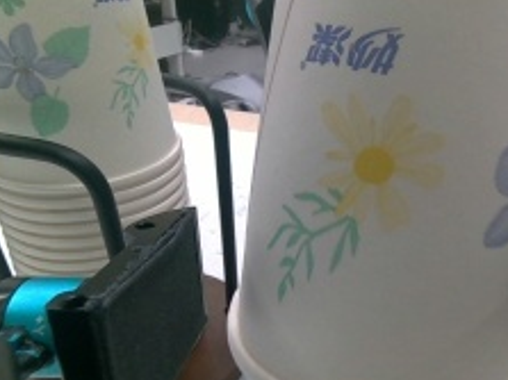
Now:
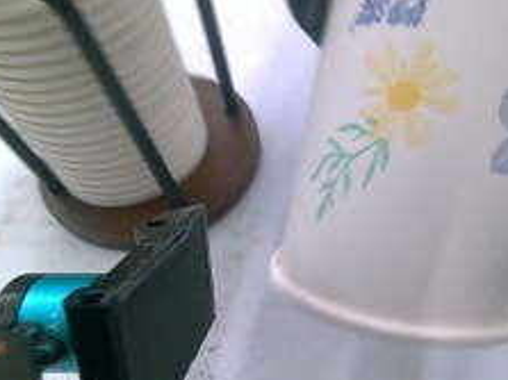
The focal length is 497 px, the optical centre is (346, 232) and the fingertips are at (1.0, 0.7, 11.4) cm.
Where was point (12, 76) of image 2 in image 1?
[37, 243]
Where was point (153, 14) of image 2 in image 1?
[178, 203]
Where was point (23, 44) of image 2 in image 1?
[57, 217]
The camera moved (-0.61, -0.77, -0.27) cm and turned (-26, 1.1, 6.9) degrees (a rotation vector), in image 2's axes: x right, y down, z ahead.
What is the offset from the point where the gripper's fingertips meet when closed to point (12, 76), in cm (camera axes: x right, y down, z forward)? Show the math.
Match in image 1: (37, 243)
Lens distortion: small, but there's too little parallax to triangulate reliably
Estimated depth: about 16.4 cm
Right of the camera: about -11.2 cm
Down from the camera: about -5.2 cm
From the fingertips = (right, down, depth) - fingertips = (-11.2, -5.2, 16.4) - (1.0, 0.7, 11.4) = (-12.2, -5.9, 5.0) cm
Between the fingers? no
